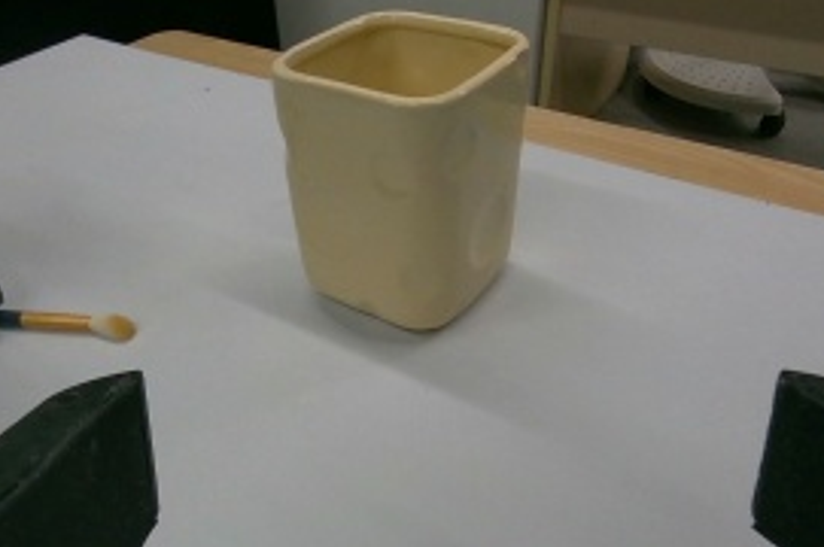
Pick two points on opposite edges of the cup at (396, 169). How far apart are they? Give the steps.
Physical span ≈ 9.5 cm
Endpoints: (287, 160), (514, 180)
Span in pixels = sqrt((514 - 287)^2 + (180 - 160)^2) = 228 px
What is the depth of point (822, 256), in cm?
32.6
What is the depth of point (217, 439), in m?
0.257
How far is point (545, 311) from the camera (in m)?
0.304
